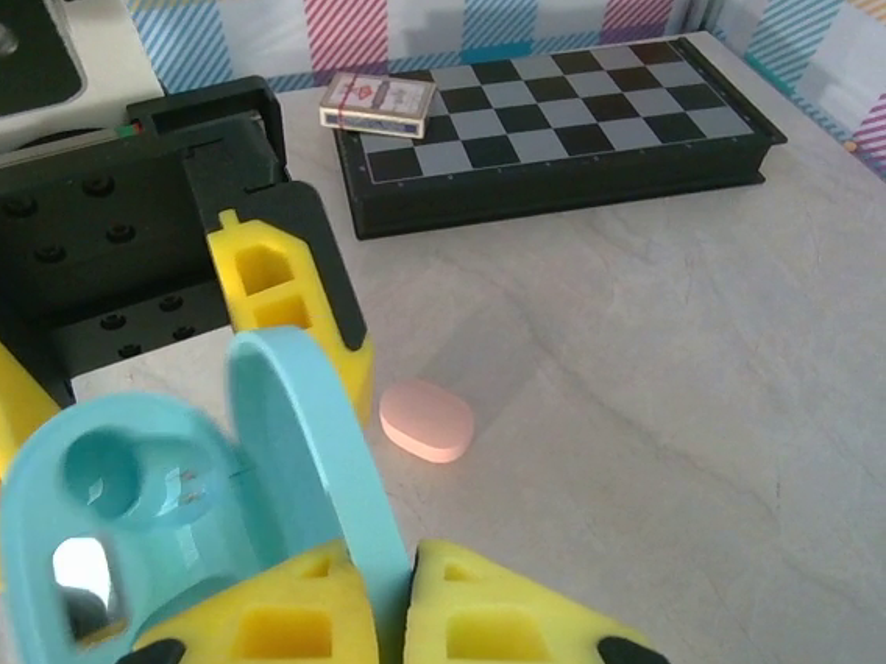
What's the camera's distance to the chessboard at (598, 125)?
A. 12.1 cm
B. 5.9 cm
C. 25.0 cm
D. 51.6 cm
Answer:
D. 51.6 cm
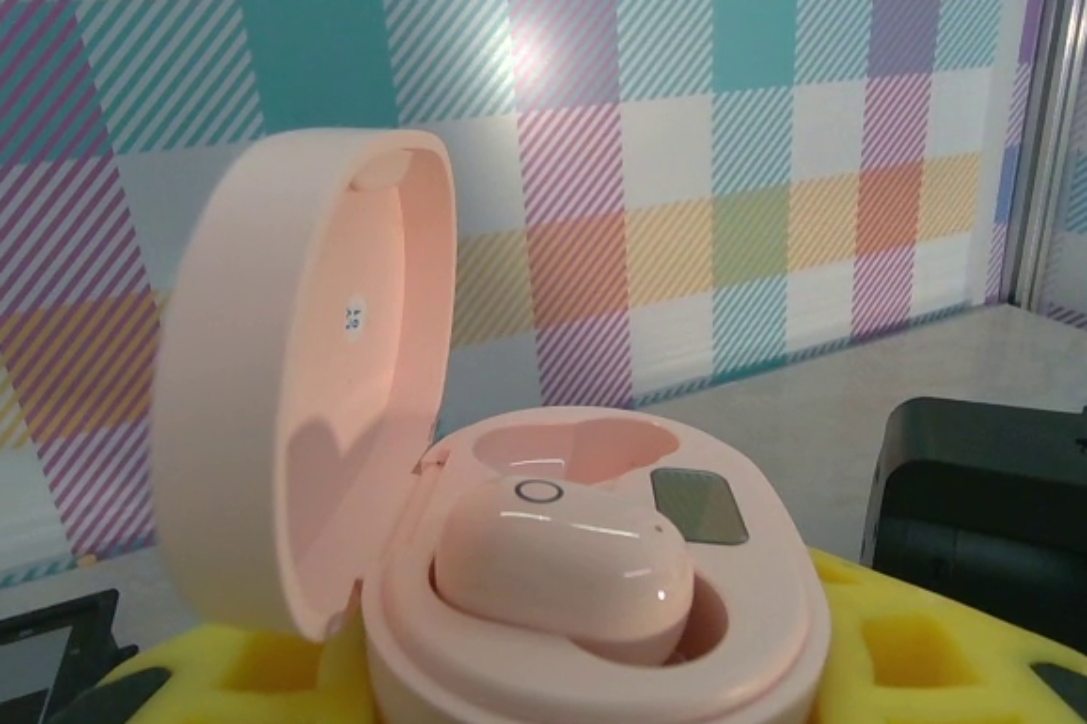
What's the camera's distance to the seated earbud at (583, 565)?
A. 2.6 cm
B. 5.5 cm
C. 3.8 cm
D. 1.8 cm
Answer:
B. 5.5 cm
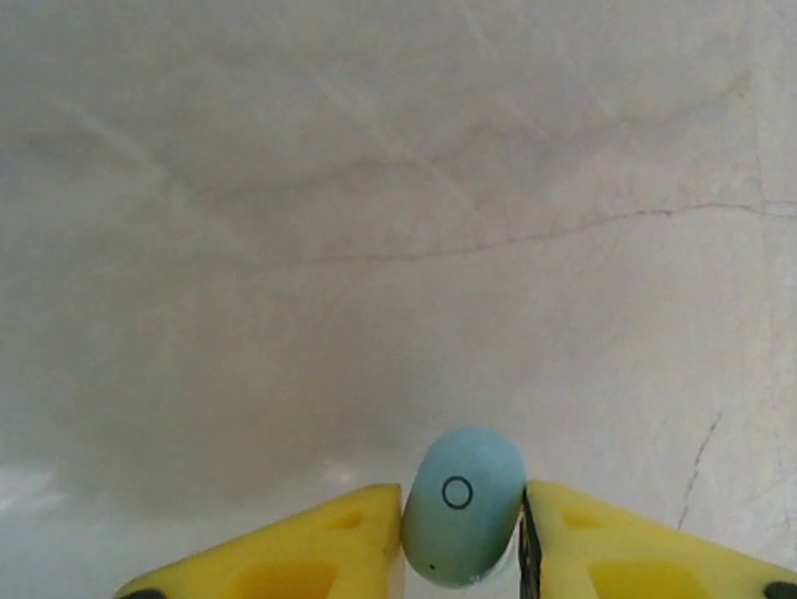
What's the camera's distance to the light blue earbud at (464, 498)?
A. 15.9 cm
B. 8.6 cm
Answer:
B. 8.6 cm
